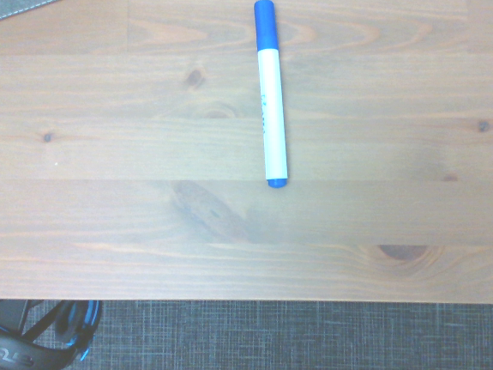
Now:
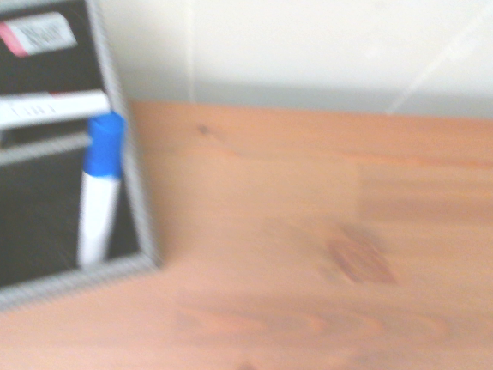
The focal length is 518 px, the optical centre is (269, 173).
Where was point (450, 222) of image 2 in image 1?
out of view
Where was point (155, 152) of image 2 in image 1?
out of view
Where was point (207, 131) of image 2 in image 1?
out of view
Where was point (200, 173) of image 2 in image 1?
out of view
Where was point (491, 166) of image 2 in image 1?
out of view
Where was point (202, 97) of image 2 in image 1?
out of view
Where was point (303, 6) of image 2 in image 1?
out of view
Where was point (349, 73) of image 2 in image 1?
out of view
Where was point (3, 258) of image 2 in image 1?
out of view
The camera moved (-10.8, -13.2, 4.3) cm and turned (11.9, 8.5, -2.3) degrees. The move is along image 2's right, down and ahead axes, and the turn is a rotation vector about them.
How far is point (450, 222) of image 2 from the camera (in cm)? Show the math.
Same point in image 1: out of view, so can't triangulate
Depth: about 37.9 cm
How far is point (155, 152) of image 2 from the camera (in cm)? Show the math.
Same point in image 1: out of view, so can't triangulate
Depth: about 36.5 cm
